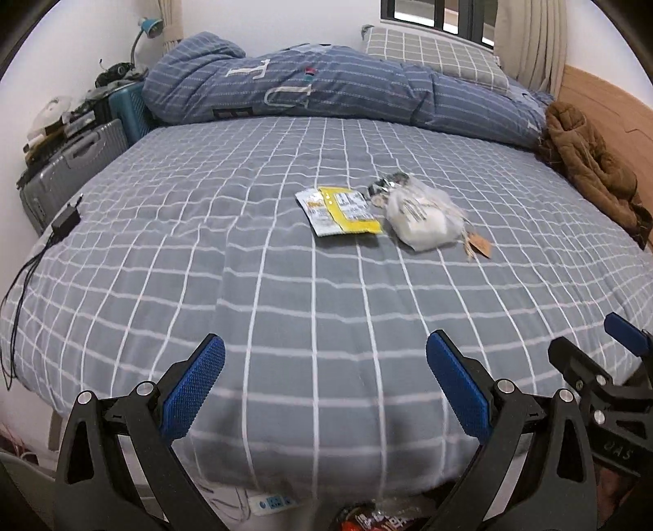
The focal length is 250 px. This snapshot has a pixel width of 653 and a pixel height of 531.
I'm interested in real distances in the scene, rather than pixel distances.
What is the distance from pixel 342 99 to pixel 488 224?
1.944 ft

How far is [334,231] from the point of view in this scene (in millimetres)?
261

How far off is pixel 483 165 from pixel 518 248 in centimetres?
35.8

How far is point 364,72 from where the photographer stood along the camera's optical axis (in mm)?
584

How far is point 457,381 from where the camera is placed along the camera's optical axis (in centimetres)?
7.7

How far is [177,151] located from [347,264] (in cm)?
57.6

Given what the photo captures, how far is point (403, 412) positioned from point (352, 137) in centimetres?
59.0

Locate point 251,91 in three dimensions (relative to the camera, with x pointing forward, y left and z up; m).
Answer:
(0.644, 0.235, 0.575)

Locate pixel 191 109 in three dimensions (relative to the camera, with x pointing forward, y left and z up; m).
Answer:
(0.690, 0.487, 0.582)

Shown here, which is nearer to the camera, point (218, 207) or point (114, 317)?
point (114, 317)

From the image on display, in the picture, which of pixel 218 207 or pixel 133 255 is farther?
pixel 218 207

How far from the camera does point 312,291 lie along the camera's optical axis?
22.1 cm

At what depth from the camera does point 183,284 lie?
0.740ft

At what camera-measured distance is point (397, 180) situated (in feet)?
0.993

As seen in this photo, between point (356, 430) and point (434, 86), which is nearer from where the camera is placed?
point (356, 430)

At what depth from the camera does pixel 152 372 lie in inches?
6.36

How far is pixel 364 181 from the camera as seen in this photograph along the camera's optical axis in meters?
0.374

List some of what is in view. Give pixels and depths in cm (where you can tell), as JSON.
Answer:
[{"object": "white power strip", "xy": [274, 503]}, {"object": "flat yellow-and-white foil sachet", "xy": [341, 210], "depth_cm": 29.8}, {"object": "grey hard suitcase", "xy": [69, 163]}, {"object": "wooden headboard", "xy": [612, 106]}]
